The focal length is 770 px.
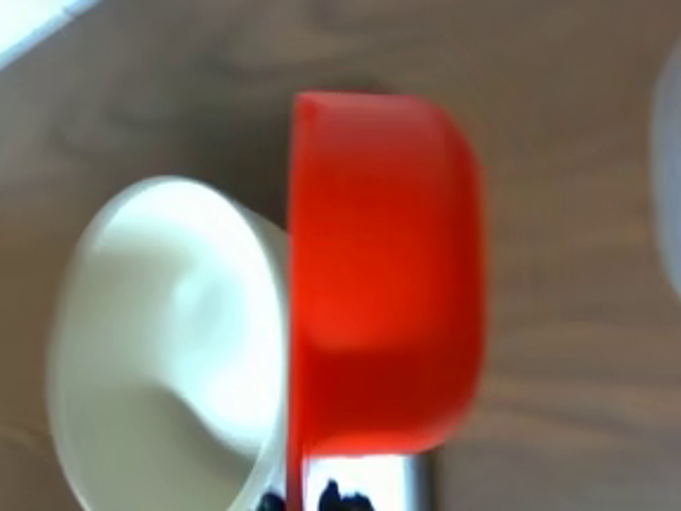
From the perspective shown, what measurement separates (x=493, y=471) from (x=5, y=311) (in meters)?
0.463

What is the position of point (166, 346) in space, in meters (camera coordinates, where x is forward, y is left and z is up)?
(0.417, 0.096, -0.050)

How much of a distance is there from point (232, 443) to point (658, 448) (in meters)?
0.203

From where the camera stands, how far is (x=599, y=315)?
320 mm

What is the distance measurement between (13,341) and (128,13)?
28.2 cm

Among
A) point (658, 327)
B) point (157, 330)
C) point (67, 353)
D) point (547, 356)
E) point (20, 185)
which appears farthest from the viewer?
point (20, 185)

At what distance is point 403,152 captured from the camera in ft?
0.340

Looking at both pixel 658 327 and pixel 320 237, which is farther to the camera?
pixel 658 327

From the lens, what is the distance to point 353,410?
3.76 inches

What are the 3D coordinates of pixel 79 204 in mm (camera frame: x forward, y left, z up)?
(580, 202, 39)

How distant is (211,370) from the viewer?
0.406 m

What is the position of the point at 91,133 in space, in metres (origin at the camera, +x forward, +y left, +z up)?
(0.580, 0.192, 0.093)

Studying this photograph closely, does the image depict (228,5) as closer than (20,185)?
Yes

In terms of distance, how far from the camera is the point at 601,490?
310 millimetres

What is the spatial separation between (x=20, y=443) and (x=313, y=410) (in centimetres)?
57.5

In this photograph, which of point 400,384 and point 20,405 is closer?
point 400,384

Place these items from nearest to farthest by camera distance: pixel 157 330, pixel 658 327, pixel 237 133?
pixel 658 327
pixel 157 330
pixel 237 133

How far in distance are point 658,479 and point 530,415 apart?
56 mm

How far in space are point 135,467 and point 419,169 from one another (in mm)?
324

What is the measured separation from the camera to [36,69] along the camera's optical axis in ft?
2.121

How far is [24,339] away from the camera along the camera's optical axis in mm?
609

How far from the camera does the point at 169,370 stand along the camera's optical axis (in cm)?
41.6

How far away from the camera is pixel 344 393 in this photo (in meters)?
0.095
